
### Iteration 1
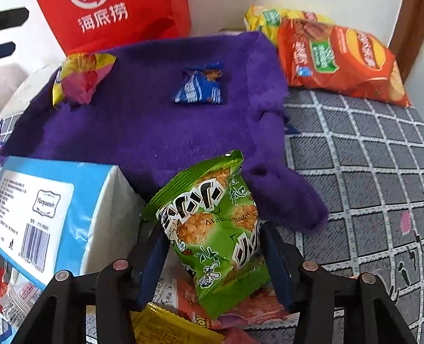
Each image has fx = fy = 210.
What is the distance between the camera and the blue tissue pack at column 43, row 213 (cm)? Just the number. 9.3
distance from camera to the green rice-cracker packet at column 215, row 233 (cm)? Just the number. 9.0
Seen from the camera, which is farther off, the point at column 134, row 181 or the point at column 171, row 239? point at column 134, row 181

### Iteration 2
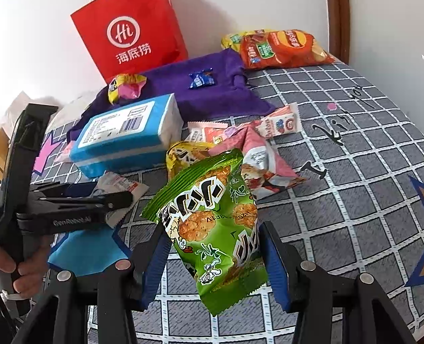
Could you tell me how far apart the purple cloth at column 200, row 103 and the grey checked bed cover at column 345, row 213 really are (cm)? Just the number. 23.4
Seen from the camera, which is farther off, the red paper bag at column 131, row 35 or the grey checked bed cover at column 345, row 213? red paper bag
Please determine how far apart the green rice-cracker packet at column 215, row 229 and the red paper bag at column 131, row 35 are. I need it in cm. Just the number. 49.3
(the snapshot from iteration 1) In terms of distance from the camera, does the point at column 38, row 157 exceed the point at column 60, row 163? yes
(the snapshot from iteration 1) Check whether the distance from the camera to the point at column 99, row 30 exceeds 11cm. yes
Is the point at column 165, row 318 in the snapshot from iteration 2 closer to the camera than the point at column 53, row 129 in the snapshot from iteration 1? yes
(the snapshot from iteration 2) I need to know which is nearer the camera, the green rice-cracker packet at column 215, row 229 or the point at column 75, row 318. point at column 75, row 318
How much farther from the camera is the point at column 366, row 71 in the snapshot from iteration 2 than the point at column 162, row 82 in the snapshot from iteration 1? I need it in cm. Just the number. 19.7
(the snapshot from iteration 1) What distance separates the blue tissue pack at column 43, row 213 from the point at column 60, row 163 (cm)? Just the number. 3.6
